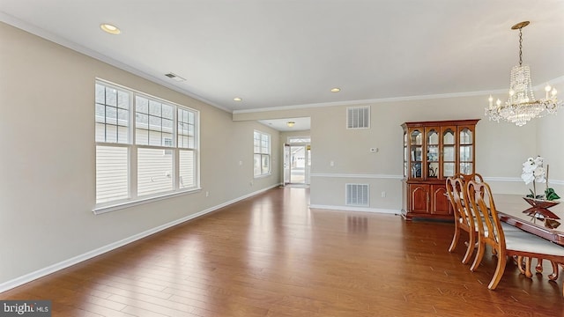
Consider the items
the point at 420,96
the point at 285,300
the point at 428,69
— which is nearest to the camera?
the point at 285,300

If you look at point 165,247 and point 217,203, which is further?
point 217,203

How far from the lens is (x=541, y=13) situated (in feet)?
6.89

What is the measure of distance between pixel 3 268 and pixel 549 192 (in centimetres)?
561

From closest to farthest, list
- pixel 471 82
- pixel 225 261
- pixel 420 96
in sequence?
pixel 225 261 → pixel 471 82 → pixel 420 96

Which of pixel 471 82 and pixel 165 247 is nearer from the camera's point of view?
pixel 165 247

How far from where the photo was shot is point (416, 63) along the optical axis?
10.6 feet

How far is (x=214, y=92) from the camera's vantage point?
15.1 ft

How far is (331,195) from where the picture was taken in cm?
560

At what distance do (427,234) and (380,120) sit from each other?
2602mm

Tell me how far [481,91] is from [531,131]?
1186 millimetres

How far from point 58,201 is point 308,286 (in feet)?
9.72

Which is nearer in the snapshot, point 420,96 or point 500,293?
point 500,293

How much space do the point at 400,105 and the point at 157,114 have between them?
5.00 metres

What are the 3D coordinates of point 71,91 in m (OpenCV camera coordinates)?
(-2.54, -0.81, 2.72)

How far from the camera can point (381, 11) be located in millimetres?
2072

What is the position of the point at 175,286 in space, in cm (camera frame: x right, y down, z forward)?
(-105, 127, 223)

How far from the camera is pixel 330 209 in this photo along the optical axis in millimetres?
5547

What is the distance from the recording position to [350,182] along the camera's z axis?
5457mm

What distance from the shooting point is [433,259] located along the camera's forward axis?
280cm

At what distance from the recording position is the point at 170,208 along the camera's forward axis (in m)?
4.19

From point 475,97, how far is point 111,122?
6575 millimetres

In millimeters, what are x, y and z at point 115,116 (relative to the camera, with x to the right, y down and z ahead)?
(-2423, -611, 3295)
